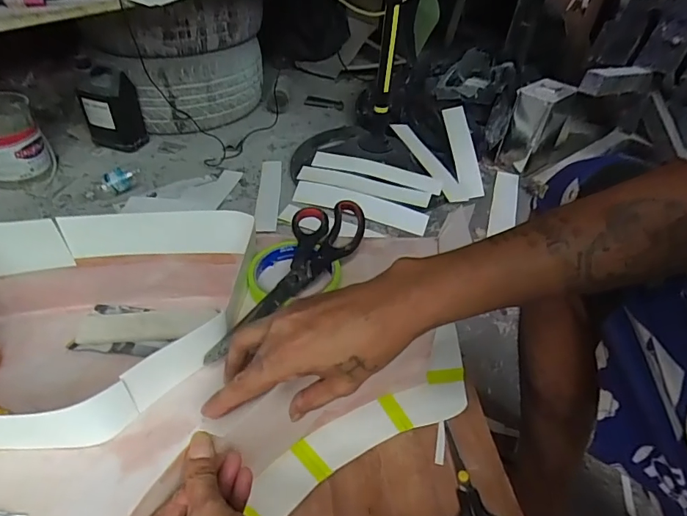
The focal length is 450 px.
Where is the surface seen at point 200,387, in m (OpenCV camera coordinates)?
(-0.116, 0.104, 0.352)

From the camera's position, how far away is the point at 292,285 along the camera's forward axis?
42.4 cm

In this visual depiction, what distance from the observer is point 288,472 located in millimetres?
441

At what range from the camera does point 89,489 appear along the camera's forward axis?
29.6 centimetres

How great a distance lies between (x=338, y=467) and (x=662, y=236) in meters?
0.34

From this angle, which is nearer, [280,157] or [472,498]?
[472,498]

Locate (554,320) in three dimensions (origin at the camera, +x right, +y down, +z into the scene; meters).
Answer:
(0.200, 0.060, 0.442)

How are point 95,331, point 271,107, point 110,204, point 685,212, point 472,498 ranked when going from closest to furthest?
point 685,212, point 472,498, point 95,331, point 110,204, point 271,107

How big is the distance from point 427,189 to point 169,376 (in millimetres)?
1010

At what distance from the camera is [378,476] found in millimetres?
448

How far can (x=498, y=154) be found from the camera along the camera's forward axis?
141.9cm

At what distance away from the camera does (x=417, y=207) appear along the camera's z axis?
1.20m

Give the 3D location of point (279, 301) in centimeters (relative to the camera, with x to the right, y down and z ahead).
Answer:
(-6.0, 4.0, 40.7)

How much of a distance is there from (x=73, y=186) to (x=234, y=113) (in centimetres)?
57.3

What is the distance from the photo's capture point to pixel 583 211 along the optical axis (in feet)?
1.09

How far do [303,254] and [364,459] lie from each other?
0.22 m

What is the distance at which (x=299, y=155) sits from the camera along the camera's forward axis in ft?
4.57

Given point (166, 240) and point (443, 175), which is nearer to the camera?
point (166, 240)

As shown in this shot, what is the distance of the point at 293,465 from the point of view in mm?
446

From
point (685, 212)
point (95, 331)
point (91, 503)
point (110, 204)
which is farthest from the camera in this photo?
point (110, 204)

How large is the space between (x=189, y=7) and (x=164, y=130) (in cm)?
36.9

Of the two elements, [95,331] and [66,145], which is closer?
[95,331]

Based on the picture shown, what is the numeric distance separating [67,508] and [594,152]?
1.59m
